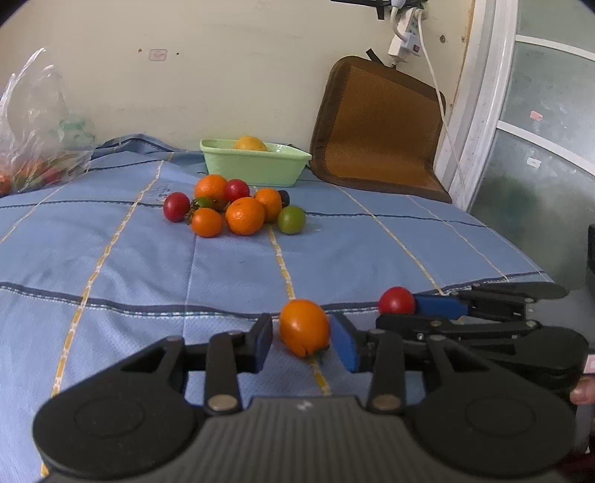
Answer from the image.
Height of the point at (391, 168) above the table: 2.3 cm.
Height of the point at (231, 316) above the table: 0.0 cm.
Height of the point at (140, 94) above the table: 12.2 cm.
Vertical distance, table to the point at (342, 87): 18.0 cm.
